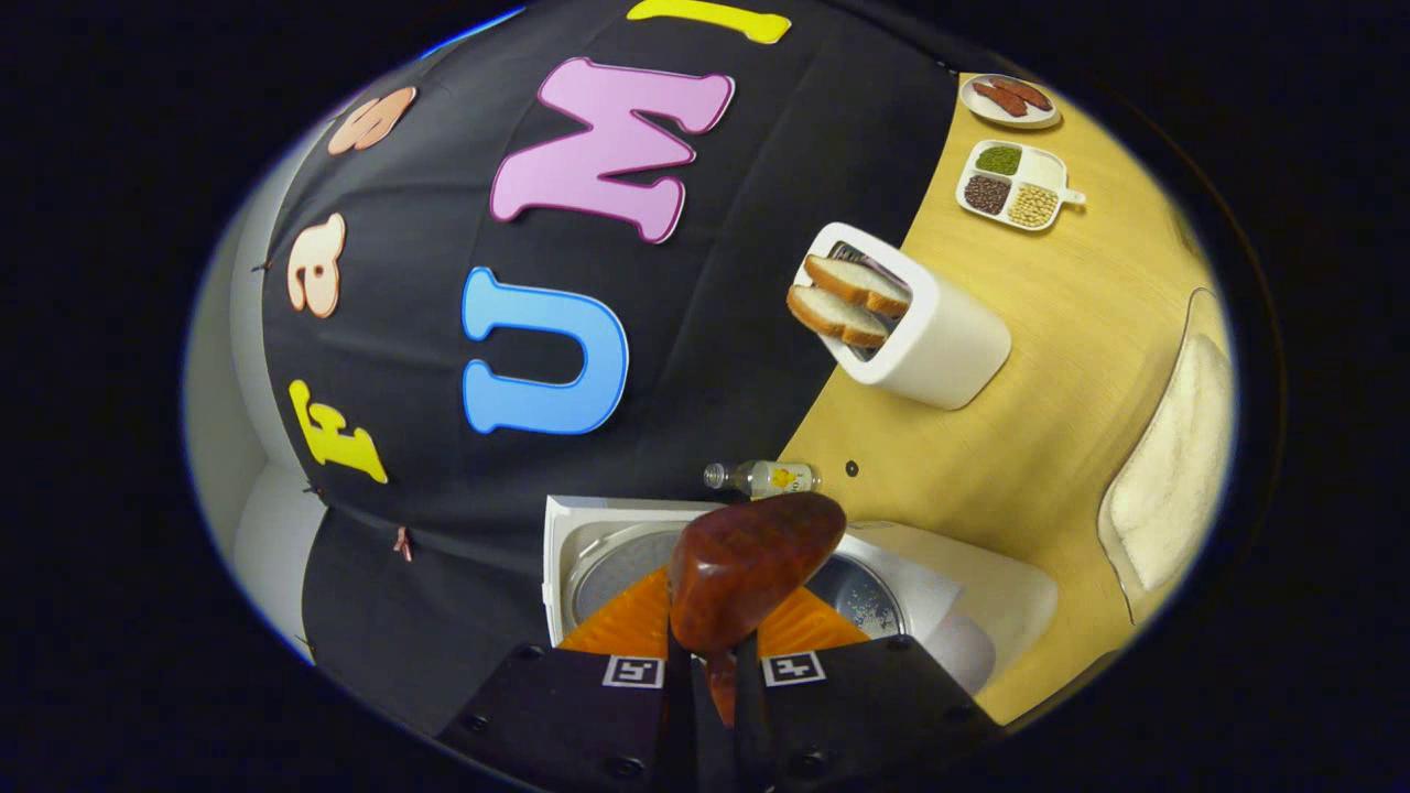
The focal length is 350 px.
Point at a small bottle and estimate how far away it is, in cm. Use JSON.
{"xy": [761, 477], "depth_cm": 50.8}
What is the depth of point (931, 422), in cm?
36.9
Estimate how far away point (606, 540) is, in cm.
25.1
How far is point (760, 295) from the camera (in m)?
0.526
